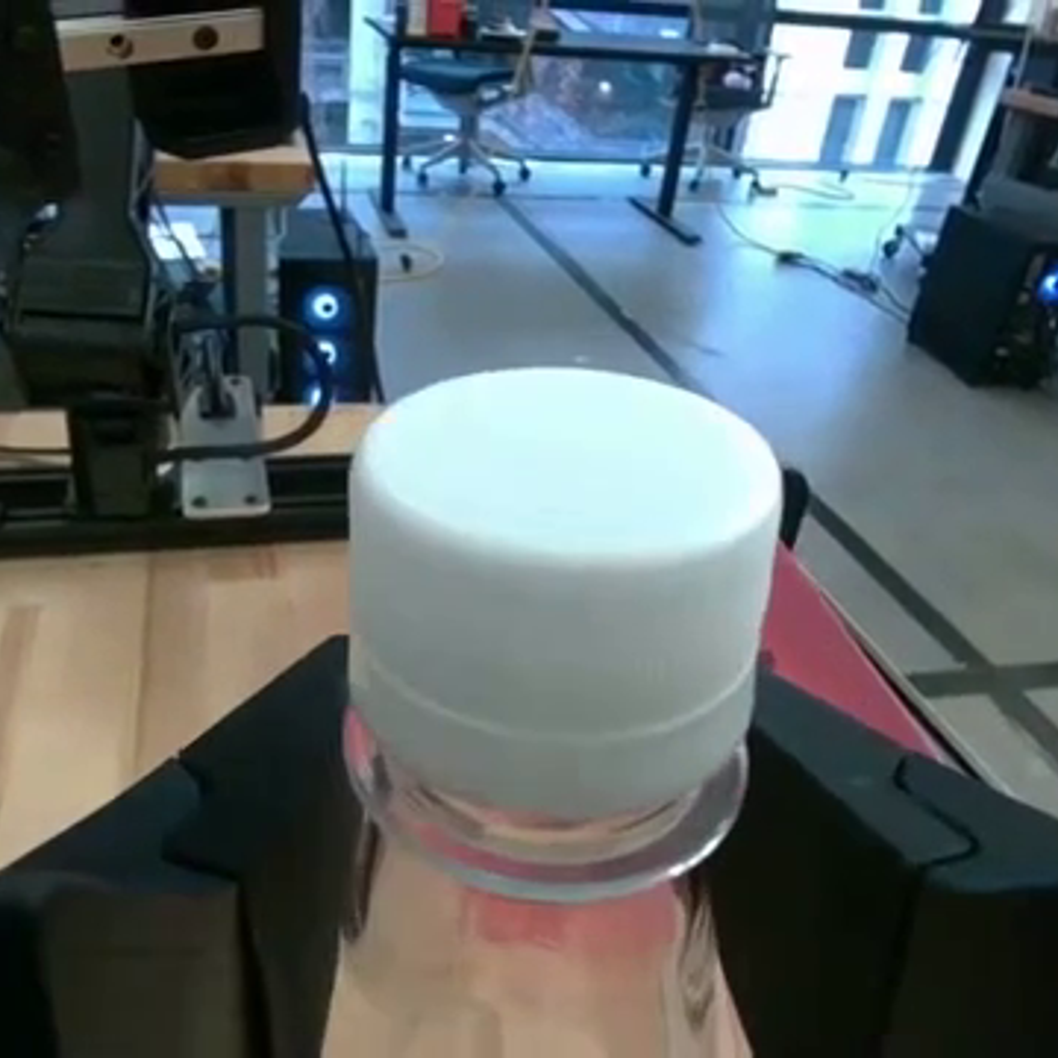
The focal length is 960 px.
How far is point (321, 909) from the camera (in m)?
0.08
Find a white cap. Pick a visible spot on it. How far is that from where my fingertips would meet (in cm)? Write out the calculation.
Where the fingertips would meet: pixel (532, 683), depth ~ 10.9 cm
White cap: pixel (565, 489), depth ~ 5.9 cm
Forward = object depth - fingertip depth = 5.9 - 10.9 = -5.0 cm
Right of the fingertips ~ -0.3 cm
Down from the fingertips ~ -2.0 cm
Total distance = sqrt(forward**2 + right**2 + down**2) = sqrt((-5.0)**2 + (-0.3)**2 + (-2.0)**2) = 5.4 cm
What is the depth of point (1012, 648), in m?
1.95
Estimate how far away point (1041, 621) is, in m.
2.03
